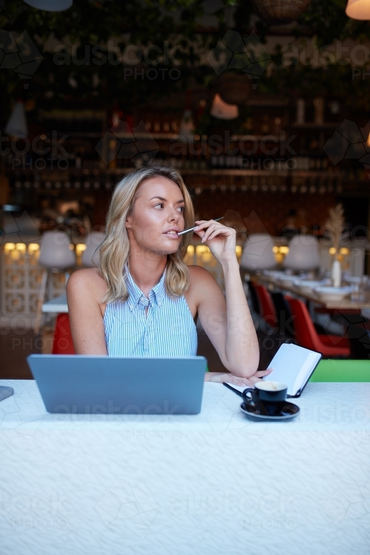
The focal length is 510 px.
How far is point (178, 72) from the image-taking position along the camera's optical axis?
4.63 meters

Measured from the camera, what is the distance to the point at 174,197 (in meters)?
1.55

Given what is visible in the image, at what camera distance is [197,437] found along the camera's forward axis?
2.88ft

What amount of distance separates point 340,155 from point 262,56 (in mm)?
4256

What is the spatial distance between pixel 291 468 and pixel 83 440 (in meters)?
0.36

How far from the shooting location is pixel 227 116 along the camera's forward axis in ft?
17.3

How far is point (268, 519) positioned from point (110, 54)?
4469mm

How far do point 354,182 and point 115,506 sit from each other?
25.7 feet

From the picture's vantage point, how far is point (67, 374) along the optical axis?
88 cm

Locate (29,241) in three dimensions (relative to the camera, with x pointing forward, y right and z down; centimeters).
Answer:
(582, -178, -42)

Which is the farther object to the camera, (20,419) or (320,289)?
(320,289)

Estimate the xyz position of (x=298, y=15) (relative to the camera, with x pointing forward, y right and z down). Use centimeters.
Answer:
(306, 68, -158)

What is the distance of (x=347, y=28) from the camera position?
4047 mm

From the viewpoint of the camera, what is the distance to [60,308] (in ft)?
8.73

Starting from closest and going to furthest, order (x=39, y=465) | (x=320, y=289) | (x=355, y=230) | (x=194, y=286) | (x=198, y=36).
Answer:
1. (x=39, y=465)
2. (x=194, y=286)
3. (x=320, y=289)
4. (x=198, y=36)
5. (x=355, y=230)

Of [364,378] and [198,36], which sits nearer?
[364,378]

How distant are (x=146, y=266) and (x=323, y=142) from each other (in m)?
6.91

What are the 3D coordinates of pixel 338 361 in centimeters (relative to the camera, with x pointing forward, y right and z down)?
(143, 43, 24)

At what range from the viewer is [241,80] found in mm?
4371

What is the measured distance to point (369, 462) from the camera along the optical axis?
881 millimetres

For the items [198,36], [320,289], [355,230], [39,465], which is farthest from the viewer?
[355,230]

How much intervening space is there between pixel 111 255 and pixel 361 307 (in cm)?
199

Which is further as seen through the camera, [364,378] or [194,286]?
[194,286]
